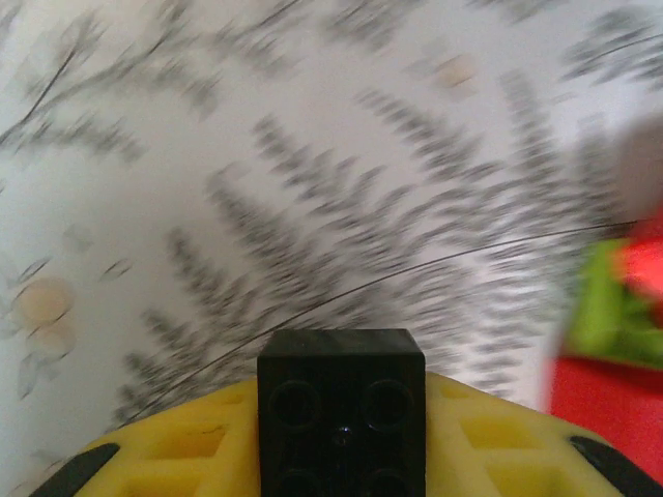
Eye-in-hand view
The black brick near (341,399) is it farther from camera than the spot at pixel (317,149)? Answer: No.
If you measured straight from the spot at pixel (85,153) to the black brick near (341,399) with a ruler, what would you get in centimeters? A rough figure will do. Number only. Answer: 9
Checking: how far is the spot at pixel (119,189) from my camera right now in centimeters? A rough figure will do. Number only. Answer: 10
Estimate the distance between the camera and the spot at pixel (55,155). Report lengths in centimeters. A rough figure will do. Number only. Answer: 10
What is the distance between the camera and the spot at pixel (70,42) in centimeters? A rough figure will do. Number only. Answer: 10
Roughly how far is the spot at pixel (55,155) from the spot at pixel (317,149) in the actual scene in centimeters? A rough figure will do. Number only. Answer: 7
